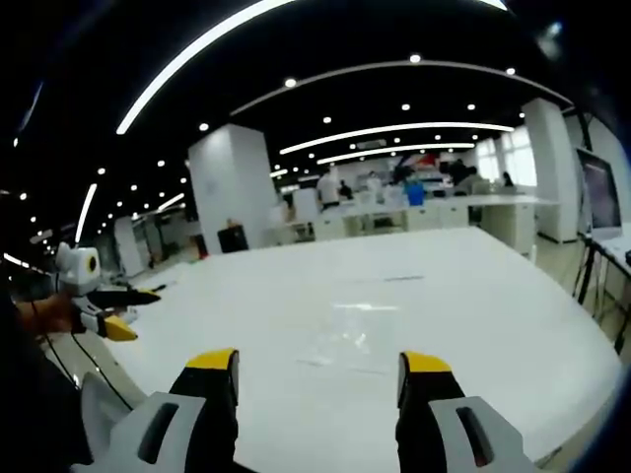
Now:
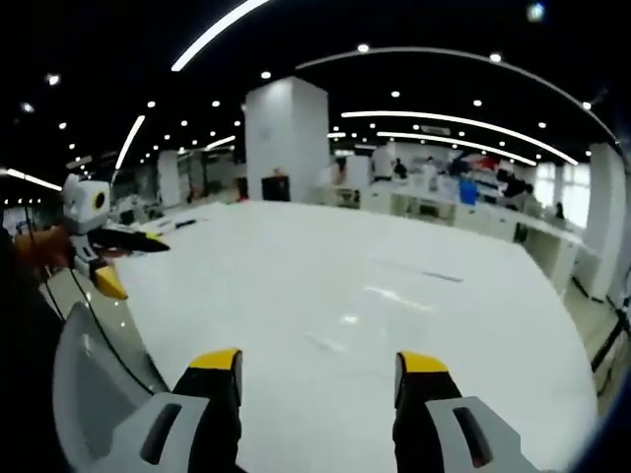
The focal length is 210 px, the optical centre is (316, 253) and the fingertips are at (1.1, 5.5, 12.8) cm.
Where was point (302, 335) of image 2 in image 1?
[290, 360]
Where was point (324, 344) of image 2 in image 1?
[312, 362]
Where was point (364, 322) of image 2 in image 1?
[343, 336]
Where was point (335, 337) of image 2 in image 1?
[319, 354]
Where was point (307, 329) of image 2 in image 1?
[293, 354]
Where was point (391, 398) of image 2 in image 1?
[393, 398]
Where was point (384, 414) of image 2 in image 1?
[383, 416]
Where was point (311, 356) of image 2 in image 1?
[303, 374]
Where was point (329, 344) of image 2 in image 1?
[316, 361]
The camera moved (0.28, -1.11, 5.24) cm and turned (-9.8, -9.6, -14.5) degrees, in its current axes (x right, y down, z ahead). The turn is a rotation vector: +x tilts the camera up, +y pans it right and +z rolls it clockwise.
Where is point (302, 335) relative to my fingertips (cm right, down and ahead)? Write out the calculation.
In image 1: (290, 360)
Lens distortion: too large to triangulate
Depth by eye: about 34.0 cm
Right of the camera: about -2.4 cm
Down from the camera: about 14.0 cm
From the fingertips = (right, down, depth) - fingertips = (-2.4, 14.0, 34.0) - (1.1, 5.5, 12.8) = (-3.5, 8.5, 21.2) cm
Would closing now pinch that exact spot? no
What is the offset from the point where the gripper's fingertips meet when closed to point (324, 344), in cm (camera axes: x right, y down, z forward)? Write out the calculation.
In image 1: (312, 362)
Lens distortion: too large to triangulate
Depth by eye: about 32.2 cm
Right of the camera: about 1.4 cm
Down from the camera: about 14.9 cm
From the fingertips = (right, down, depth) - fingertips = (1.4, 14.9, 32.2) - (1.1, 5.5, 12.8) = (0.3, 9.4, 19.4) cm
Would closing now pinch that exact spot? no
